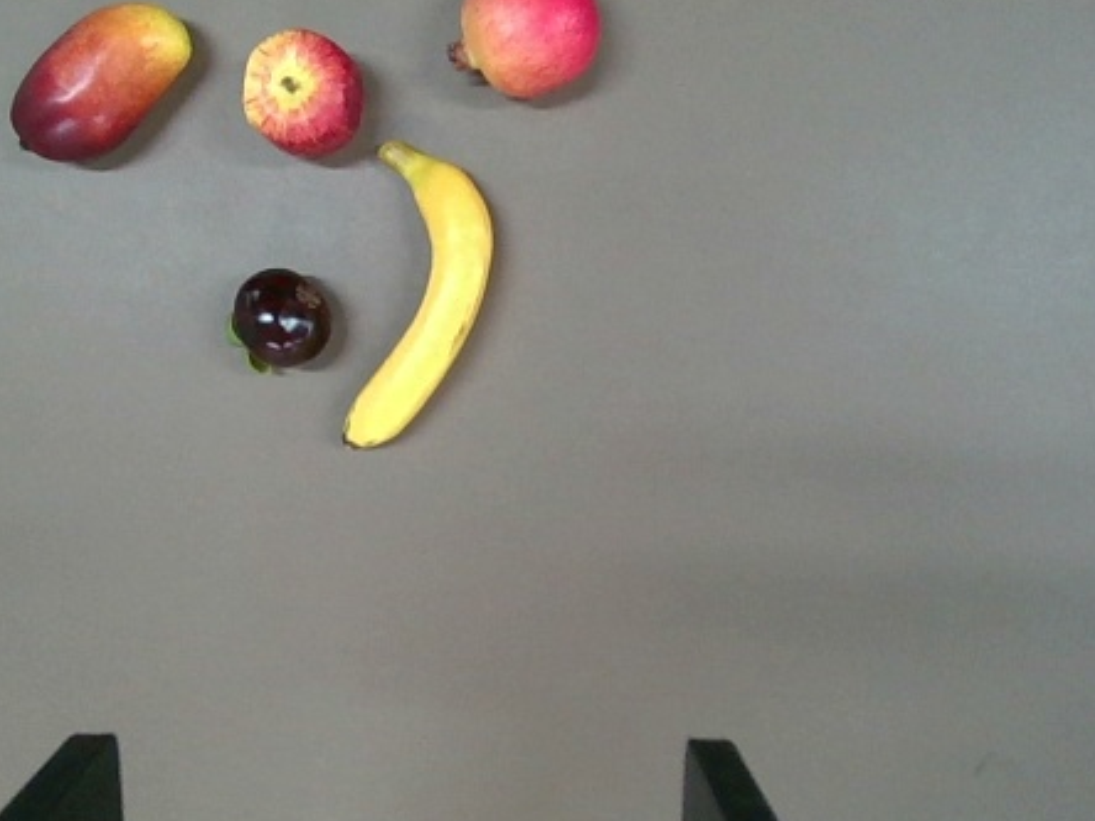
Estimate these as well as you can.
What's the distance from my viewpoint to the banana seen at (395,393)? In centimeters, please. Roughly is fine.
~59 cm.
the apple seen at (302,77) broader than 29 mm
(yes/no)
Yes.
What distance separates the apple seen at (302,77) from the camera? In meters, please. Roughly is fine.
~0.54 m.
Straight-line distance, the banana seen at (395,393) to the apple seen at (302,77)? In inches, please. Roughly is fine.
~7 in.
